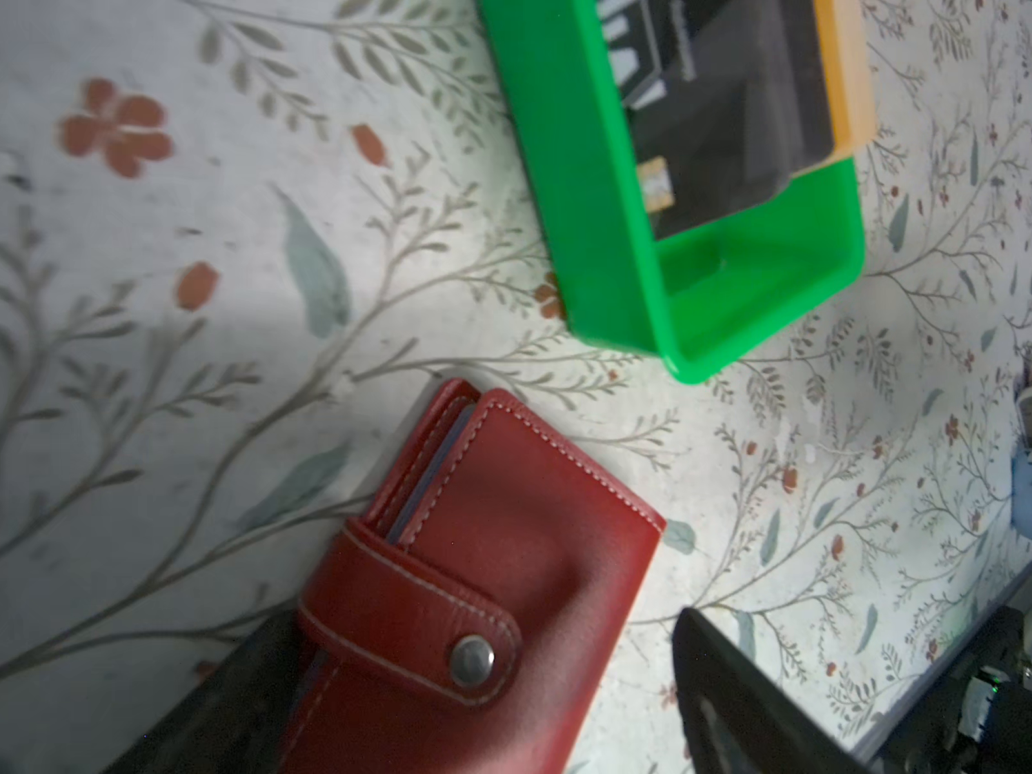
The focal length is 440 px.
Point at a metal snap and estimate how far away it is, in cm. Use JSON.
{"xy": [472, 656], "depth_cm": 9.4}
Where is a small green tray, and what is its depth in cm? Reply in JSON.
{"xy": [777, 243], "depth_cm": 14.7}
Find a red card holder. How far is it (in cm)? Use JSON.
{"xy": [467, 598], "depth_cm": 9.6}
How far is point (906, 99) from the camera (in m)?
0.23
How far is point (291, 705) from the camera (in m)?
0.09
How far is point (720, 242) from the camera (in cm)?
16.0
